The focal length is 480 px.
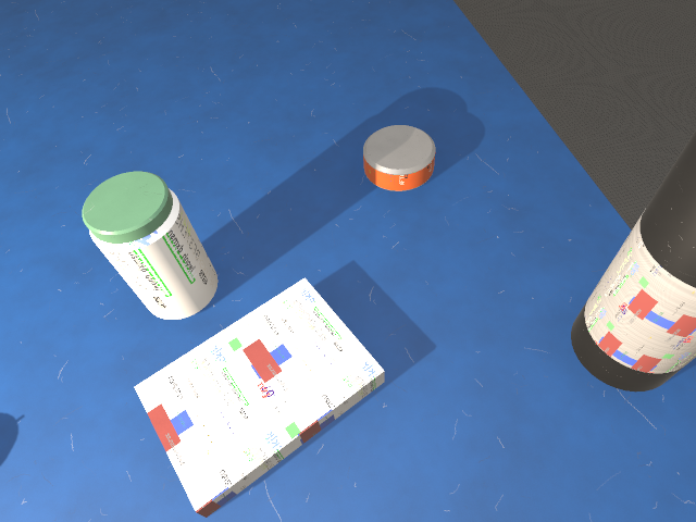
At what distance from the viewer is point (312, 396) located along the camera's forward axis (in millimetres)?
409

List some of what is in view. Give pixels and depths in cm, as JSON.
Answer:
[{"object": "can", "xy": [399, 158], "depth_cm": 55.6}, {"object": "book", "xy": [256, 394], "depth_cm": 41.4}, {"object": "jar", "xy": [151, 244], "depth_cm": 39.7}]

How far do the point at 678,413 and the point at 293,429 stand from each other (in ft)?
1.049

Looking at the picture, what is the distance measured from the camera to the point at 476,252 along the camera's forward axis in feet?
1.686

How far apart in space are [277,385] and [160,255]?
14.9cm

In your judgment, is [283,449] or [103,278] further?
[103,278]

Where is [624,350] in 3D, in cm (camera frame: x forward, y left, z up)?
(37.8, -21.6, -7.0)

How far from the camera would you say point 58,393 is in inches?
17.91

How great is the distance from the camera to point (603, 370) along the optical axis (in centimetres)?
41.3

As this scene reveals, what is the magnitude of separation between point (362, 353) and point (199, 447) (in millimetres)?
154

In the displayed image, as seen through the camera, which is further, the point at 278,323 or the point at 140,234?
the point at 278,323

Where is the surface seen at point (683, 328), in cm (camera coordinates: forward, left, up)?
(32.9, -22.7, -4.6)

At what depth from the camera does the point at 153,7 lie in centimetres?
88.4

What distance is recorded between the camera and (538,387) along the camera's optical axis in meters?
0.425

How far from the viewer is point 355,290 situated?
0.497m

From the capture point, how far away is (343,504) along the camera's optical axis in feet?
1.255

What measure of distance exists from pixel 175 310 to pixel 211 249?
0.095m

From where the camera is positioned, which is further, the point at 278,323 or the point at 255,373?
the point at 278,323
